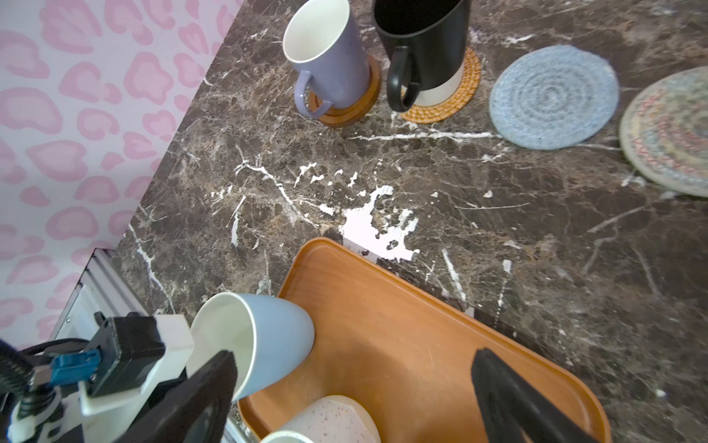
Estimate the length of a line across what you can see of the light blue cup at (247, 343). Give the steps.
True size ≈ 10.2 cm
Endpoints: (198, 312), (291, 371)
Apparent size = √((291 − 198)² + (371 − 312)²) = 110 px
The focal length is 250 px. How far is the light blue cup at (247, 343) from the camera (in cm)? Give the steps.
Depth = focal length × true size ÷ apparent size = 250 × 10.2 ÷ 110 = 23.2 cm
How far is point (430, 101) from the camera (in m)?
0.29
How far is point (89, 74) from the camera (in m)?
0.44
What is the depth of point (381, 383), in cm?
25.1
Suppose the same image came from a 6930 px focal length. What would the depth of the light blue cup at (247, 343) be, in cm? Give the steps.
Depth = focal length × true size ÷ apparent size = 6930 × 10.2 ÷ 110 = 642.6 cm
